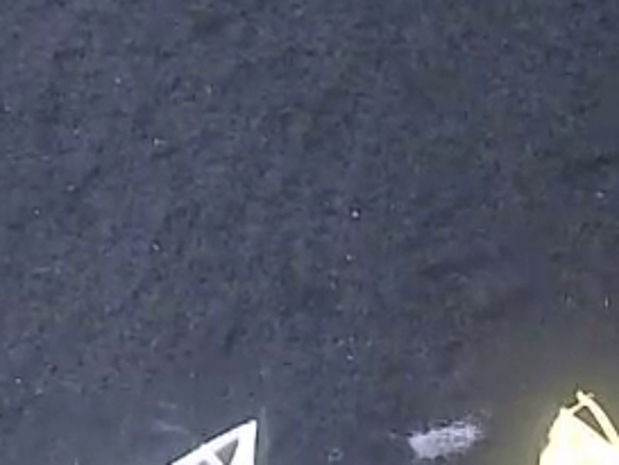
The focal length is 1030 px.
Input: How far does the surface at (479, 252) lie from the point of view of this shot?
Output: Around 0.205m.
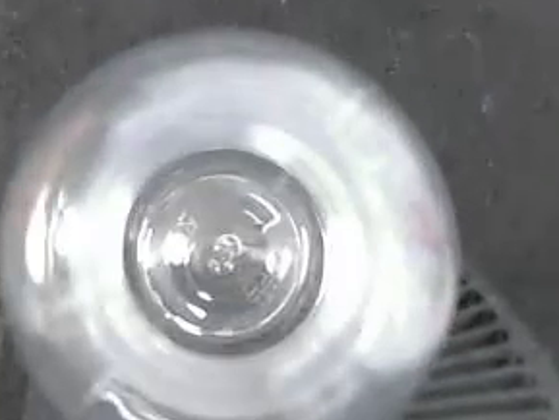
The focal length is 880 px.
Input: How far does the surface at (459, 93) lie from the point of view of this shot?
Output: Around 0.172m.
